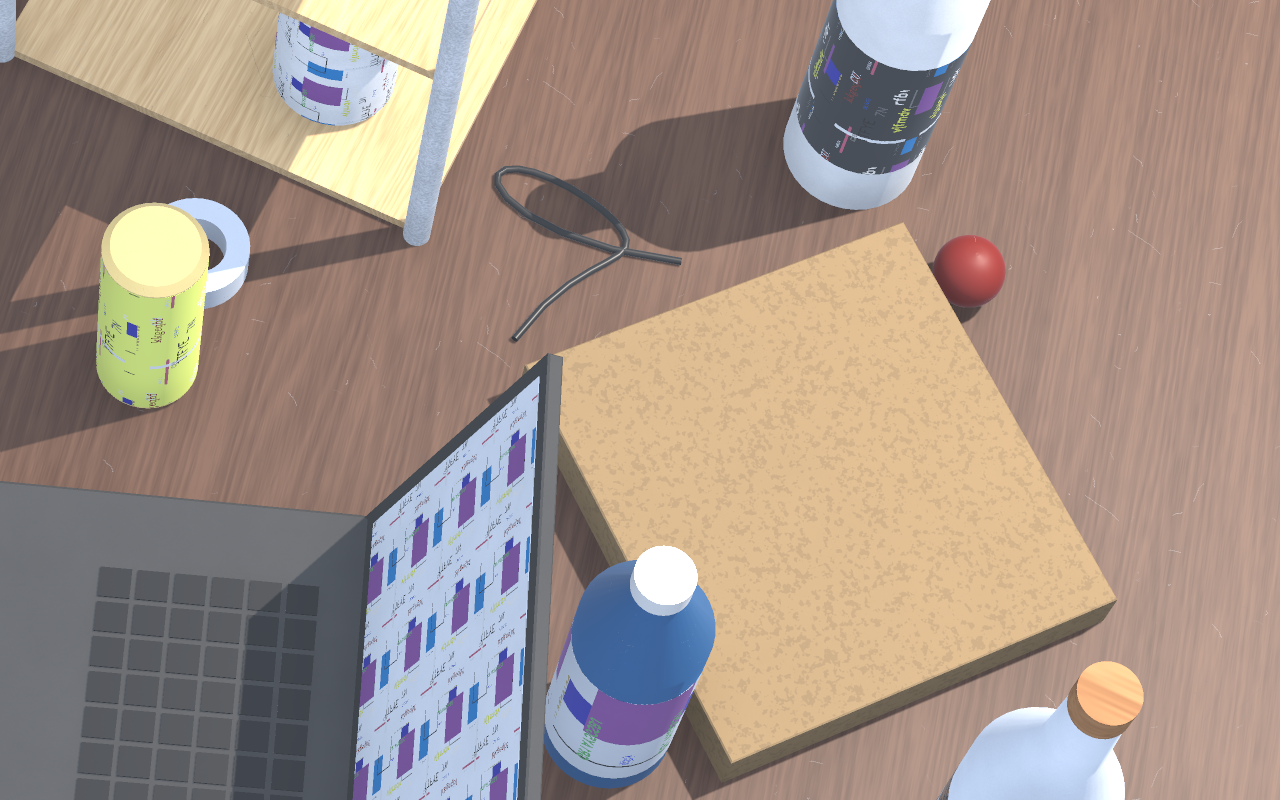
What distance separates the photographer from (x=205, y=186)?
2017 millimetres

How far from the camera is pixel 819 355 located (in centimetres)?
199.4

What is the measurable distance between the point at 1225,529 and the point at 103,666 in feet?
1.985

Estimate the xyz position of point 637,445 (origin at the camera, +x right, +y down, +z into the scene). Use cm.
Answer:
(-0.1, 2.4, 195.5)

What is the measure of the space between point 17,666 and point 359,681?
17.0 cm

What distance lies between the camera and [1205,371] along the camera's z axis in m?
2.061

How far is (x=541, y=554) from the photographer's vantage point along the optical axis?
1717 millimetres

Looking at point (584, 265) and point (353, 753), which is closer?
point (353, 753)

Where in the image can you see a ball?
(969, 270)

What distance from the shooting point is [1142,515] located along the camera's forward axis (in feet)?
6.614

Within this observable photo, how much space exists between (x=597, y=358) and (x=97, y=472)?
0.267 m

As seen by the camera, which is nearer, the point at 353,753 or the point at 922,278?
the point at 353,753

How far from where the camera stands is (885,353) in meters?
2.001

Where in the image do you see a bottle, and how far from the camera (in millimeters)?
(628, 669), 1774 millimeters

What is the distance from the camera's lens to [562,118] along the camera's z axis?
206.9cm

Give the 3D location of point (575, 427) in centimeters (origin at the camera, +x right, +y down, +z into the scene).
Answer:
(-3.4, 1.4, 195.4)

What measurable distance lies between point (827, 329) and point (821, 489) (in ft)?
0.310

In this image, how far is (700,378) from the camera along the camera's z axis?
1978mm
